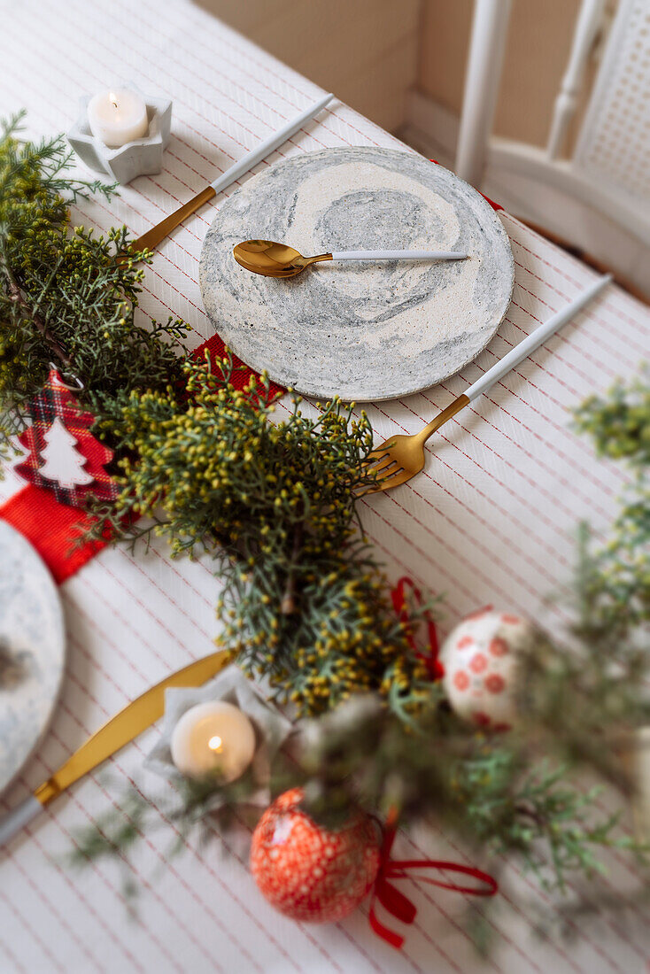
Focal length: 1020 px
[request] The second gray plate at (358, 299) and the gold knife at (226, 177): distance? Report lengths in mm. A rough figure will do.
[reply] About 164 millimeters.
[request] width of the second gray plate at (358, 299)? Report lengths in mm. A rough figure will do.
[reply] About 213 millimeters.
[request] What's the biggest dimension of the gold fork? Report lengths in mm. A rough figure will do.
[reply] About 214 millimeters.
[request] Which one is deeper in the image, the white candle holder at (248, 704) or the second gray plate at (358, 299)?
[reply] The second gray plate.
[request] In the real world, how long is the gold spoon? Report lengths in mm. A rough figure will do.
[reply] About 159 millimeters.
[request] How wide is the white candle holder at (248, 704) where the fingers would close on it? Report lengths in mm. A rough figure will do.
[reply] About 83 millimeters.
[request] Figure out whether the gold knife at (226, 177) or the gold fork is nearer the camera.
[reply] The gold fork.
